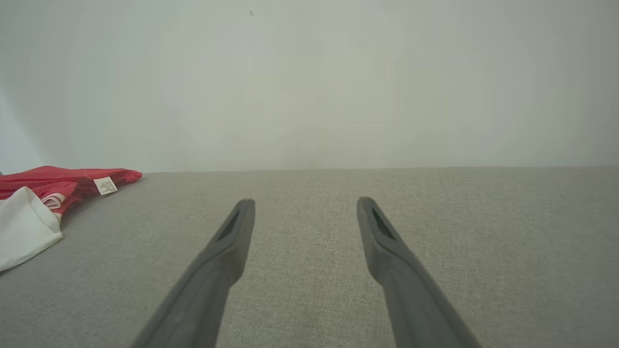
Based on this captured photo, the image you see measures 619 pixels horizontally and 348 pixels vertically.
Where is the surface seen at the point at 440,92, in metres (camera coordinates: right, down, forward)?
(0.218, -0.136, 0.432)

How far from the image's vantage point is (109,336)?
0.176 metres

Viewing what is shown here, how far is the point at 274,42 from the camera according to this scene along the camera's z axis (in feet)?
1.604

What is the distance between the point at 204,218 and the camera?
0.297 m

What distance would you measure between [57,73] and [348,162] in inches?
31.97

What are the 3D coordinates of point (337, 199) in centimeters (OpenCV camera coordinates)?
(3.2, 2.9, 28.8)

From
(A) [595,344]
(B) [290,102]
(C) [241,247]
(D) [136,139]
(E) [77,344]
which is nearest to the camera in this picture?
(C) [241,247]

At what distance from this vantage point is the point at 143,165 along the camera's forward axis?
0.739 meters

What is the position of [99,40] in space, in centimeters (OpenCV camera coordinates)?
(-48.4, -30.8, 60.8)

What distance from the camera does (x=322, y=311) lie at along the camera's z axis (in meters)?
0.163

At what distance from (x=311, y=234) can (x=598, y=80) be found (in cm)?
47.7

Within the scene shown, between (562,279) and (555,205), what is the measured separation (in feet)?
0.326

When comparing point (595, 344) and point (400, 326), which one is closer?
point (400, 326)

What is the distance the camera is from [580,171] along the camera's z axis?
271 millimetres

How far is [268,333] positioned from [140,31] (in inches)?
26.24

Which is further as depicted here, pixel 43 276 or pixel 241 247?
pixel 43 276

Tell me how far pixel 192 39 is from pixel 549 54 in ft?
2.016

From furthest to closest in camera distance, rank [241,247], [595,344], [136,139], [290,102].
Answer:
[136,139]
[290,102]
[595,344]
[241,247]

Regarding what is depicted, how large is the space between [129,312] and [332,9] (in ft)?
1.593

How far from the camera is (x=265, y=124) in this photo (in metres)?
0.562

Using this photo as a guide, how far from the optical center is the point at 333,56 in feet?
1.525

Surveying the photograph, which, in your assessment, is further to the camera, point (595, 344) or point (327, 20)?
point (327, 20)

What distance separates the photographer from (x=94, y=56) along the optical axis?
0.631 m
